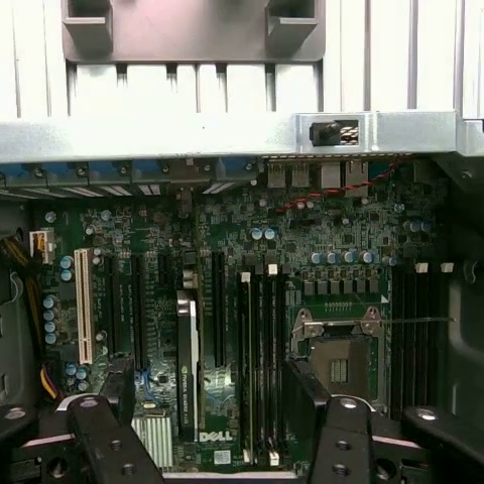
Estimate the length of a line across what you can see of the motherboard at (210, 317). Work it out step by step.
Real span ~ 28.5 cm
Endpoints: (44, 319), (409, 316)
Span in the image = sqrt((409 - 44)**2 + (319 - 316)**2) = 365 px
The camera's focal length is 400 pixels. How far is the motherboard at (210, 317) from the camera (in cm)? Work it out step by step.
Depth = focal length * real span / span in the image = 400 * 28.5 / 365 = 31.2 cm
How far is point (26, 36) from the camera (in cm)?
31.0
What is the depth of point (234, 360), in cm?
31.2
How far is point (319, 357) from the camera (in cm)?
31.4
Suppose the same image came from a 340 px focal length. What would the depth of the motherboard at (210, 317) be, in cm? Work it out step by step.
Depth = focal length * real span / span in the image = 340 * 28.5 / 365 = 26.5 cm
